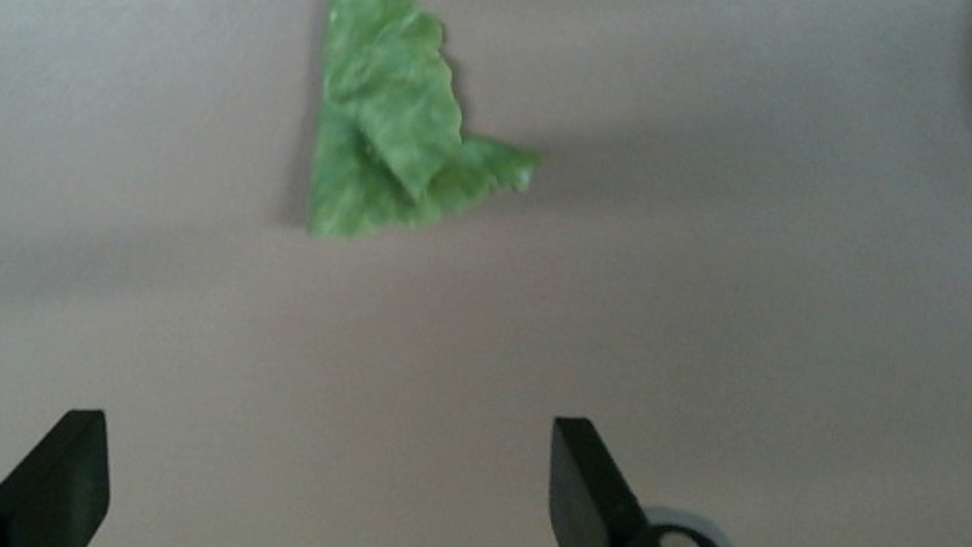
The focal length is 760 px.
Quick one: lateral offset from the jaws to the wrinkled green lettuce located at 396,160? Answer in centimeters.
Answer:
Right 1.8 cm.
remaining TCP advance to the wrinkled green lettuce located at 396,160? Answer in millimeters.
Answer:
165 mm.
